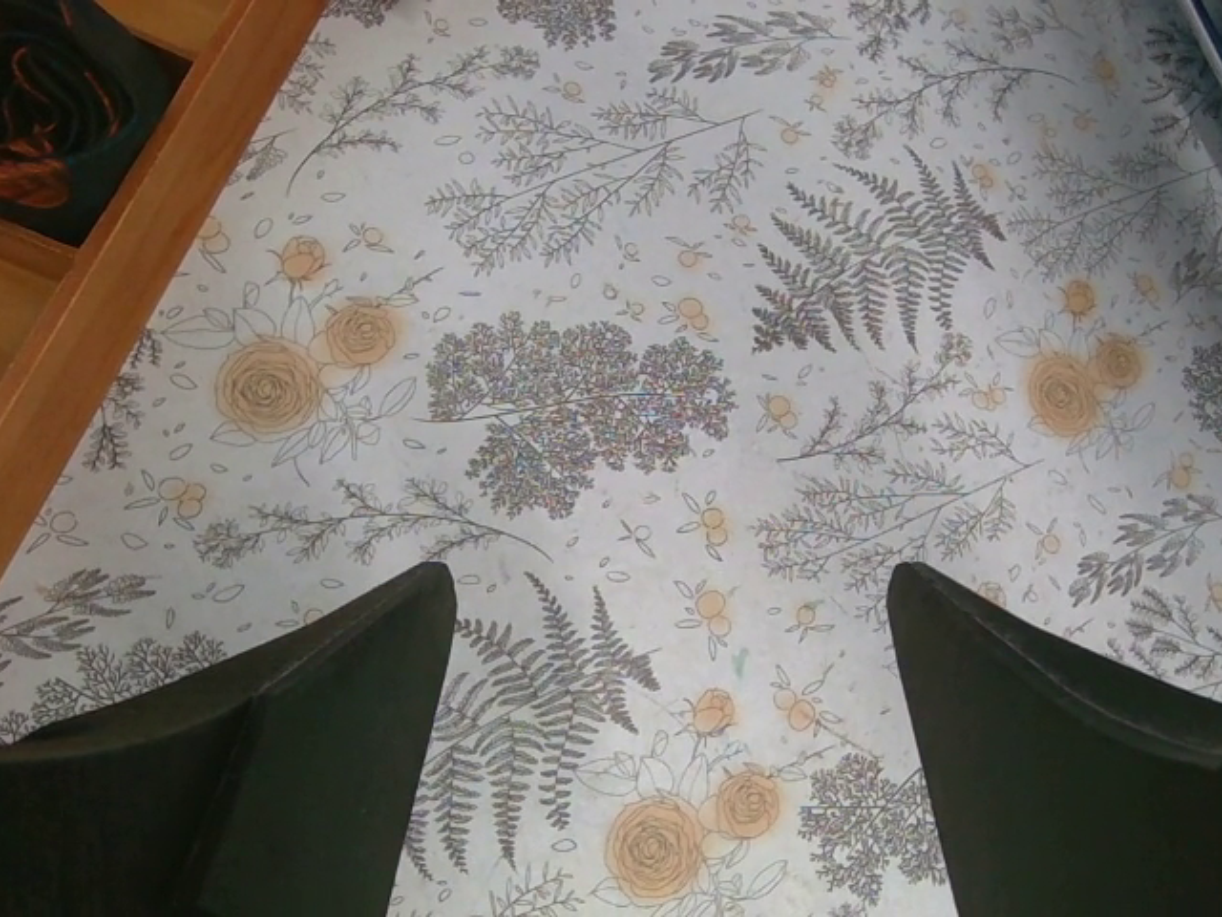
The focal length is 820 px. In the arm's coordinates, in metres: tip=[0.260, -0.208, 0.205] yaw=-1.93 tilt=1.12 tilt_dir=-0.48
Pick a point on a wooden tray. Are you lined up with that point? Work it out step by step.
Wooden tray: at (12, 310)
Going straight down, the gripper lands at: (561, 618)
Gap right in the image ~ -0.207 m
Gap up in the image ~ 0.108 m
Image right, in the arm's axes = (cos(yaw), sin(yaw)) = (cos(-1.93), sin(-1.93)) = (-0.352, -0.936)
Image up, in the arm's axes = (-sin(yaw), cos(yaw)) = (0.936, -0.352)
Move = gap right * image right + gap up * image up = -0.207 * (-0.352, -0.936) + 0.108 * (0.936, -0.352) = (0.174, 0.156) m
New position = tip + move = (0.260, -0.208) + (0.174, 0.156) = (0.434, -0.052) m
Distance to move = sqrt(0.174**2 + 0.156**2) = 0.234 m
Lined up (within 0.02 m)? 0.234 >= 0.02, so no
